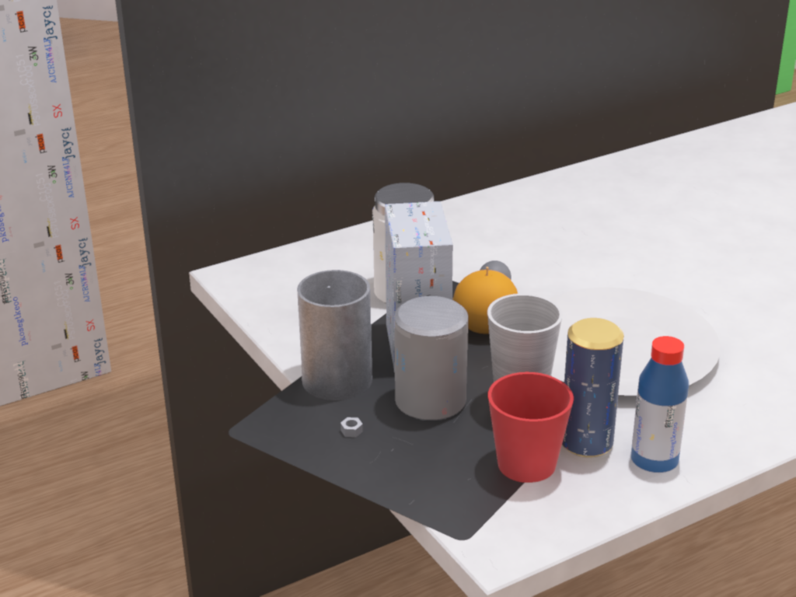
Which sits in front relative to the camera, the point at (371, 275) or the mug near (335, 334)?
mug near (335, 334)
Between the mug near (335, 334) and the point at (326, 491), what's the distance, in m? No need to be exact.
0.8
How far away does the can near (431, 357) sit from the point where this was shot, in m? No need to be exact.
1.3
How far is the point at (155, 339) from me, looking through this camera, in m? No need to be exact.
2.7
